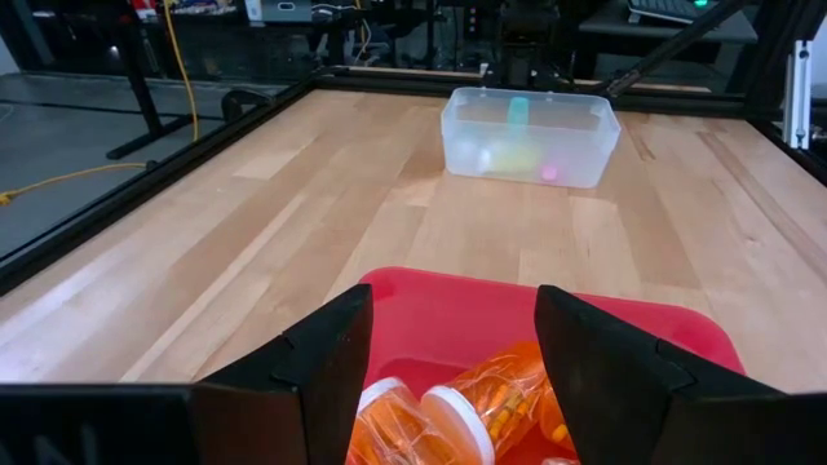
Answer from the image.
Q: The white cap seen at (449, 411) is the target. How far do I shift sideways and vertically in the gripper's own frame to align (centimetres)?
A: right by 0.4 cm, down by 8.1 cm
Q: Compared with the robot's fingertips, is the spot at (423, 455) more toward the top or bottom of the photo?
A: bottom
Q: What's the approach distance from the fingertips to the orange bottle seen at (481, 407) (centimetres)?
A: approximately 5.7 cm
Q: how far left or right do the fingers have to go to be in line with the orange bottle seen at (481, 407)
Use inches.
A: right by 0.8 in
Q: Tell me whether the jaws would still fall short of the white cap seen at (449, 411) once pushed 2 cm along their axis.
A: yes
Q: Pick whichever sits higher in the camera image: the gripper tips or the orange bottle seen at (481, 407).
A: the gripper tips
